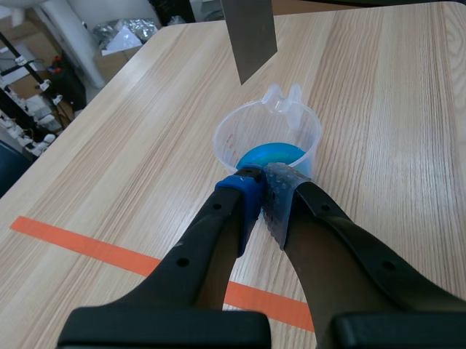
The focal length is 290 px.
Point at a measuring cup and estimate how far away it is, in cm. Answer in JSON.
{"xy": [274, 129], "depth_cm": 29.3}
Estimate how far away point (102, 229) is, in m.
0.331
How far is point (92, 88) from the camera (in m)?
2.049
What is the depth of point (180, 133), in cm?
41.1
